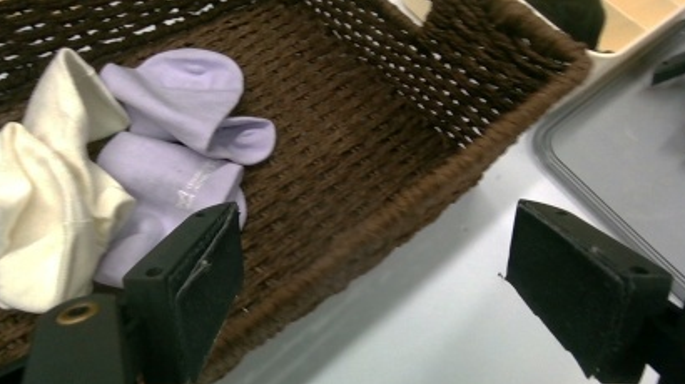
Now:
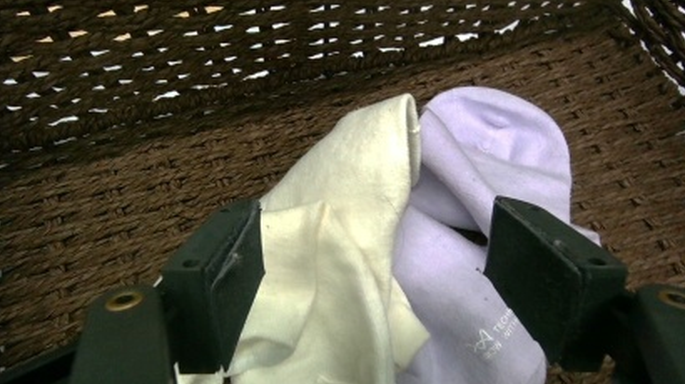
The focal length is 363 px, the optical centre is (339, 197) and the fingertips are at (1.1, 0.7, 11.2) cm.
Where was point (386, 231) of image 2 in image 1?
[71, 134]
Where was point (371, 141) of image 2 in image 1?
[48, 82]
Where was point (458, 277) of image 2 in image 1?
[158, 164]
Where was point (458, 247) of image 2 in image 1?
[157, 147]
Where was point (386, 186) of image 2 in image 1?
[63, 106]
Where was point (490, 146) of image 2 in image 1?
[191, 84]
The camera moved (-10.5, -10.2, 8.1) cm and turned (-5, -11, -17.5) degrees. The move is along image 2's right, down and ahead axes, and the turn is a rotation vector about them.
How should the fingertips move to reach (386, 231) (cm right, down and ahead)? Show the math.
Match in image 1: (71, 134)
Lens distortion: small
With the camera's turn undone = (71, 134) rotated by (5, 11, 17.5) degrees = (192, 48)
Shift in x = 192 − 386 = -194 px
Pixels from centre = 192 − 339 = -147 px
Depth = (focal length × move right − pixels from centre × move ahead) ÷ shift = (363 × (-10.5) − (-147) × 8.1) ÷ (-194) = (-3811.5 − (-1190.7)) ÷ (-194) = -2620.8 ÷ (-194) = 13.5 cm
Right of the camera = (x − centre x) × depth ÷ focal length = (386 − 339) × 13.5 ÷ 363 = 1.7 cm
Down from the camera = (y − centre y) × depth ÷ focal length = (231 − 197) × 13.5 ÷ 363 = 1.3 cm
From the fingertips = (right, down, depth) − fingertips = (1.7, 1.3, 13.5) − (1.1, 0.7, 11.2) = (0.6, 0.6, 2.3) cm
Between the fingers? no
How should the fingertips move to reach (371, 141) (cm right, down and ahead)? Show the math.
Match in image 1: (48, 82)
Lens distortion: small
With the camera's turn undone = (48, 82) rotated by (5, 11, 17.5) degrees = (186, -5)
Shift in x = 186 − 371 = -185 px
Pixels from centre = 186 − 339 = -153 px
Depth = (focal length × move right − pixels from centre × move ahead) ÷ shift = (363 × (-10.5) − (-153) × 8.1) ÷ (-185) = (-3811.5 − (-1239.3)) ÷ (-185) = -2572.2 ÷ (-185) = 13.9 cm
Right of the camera = (x − centre x) × depth ÷ focal length = (371 − 339) × 13.9 ÷ 363 = 1.2 cm
Down from the camera = (y − centre y) × depth ÷ focal length = (141 − 197) × 13.9 ÷ 363 = -2.1 cm
From the fingertips = (right, down, depth) − fingertips = (1.2, -2.1, 13.9) − (1.1, 0.7, 11.2) = (0.1, -2.8, 2.7) cm
Between the fingers? no
